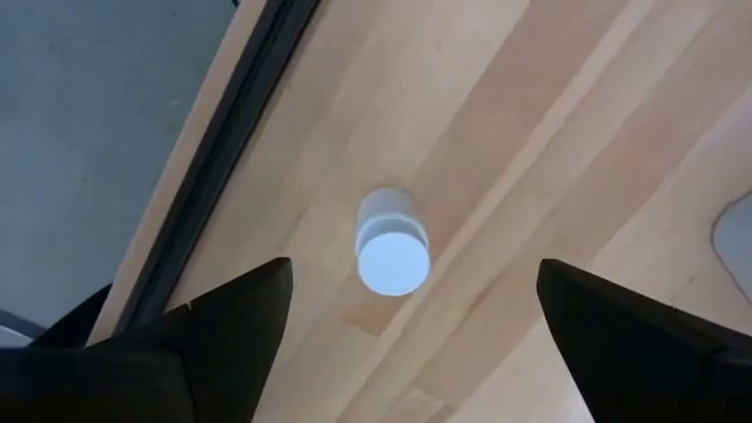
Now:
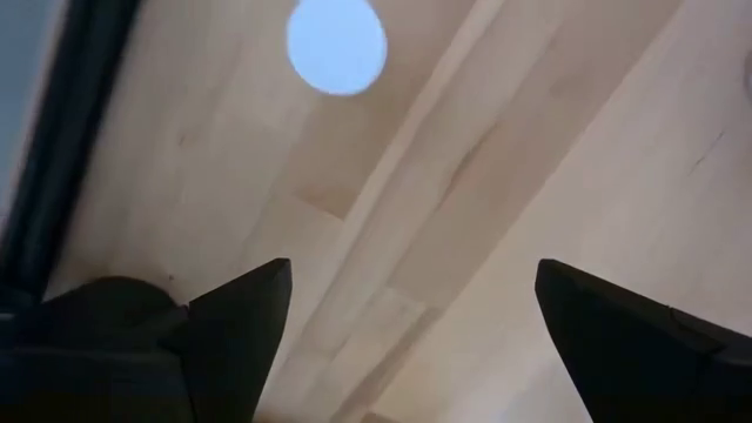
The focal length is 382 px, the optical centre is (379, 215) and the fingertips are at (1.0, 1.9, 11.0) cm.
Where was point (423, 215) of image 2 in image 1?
[445, 334]
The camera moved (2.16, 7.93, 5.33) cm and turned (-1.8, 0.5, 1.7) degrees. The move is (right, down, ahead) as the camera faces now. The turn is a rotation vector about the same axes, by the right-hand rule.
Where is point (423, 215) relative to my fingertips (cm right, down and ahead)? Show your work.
In image 1: (445, 334)
Lens distortion: small
Without the rotation = (445, 334) rotated by (1.8, -0.5, -1.7) degrees = (444, 319)
Parallax in y = 319 - 215 = 104 px
Pixels from centre = 319 - 215 = 104 px
Depth = (focal length * move down - pixels from centre * move ahead) / parallax = (382 * 7.93 - 104 * 5.33) / 104 = (3029.26 - 554.32) / 104 = 2474.94 / 104 = 23.8 cm
Right of the camera = (x - centre x) * depth / focal length = (423 - 379) * 23.8 / 382 = 2.7 cm
Down from the camera = (y - centre y) * depth / focal length = (215 - 215) * 23.8 / 382 = 0.0 cm
From the fingertips = (right, down, depth) - fingertips = (2.7, 0.0, 23.8) - (1.0, 1.9, 11.0) = (1.7, -1.9, 12.8) cm
Between the fingers? no
